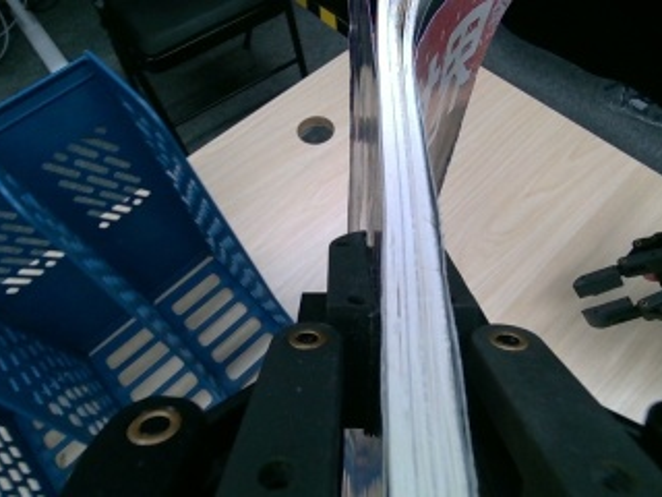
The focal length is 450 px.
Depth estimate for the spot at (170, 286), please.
It's 19.8 inches away.

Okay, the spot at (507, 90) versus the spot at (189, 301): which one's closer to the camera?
Pretty sure it's the spot at (189, 301).

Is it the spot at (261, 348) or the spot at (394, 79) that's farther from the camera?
The spot at (261, 348) sits farther back.

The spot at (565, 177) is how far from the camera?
The spot at (565, 177) sits about 21.4 inches away.

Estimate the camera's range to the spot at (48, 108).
About 11.3 inches.

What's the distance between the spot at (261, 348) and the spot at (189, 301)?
Best guess: 4.0 inches.

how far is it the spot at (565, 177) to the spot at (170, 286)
It comes to 19.2 inches.

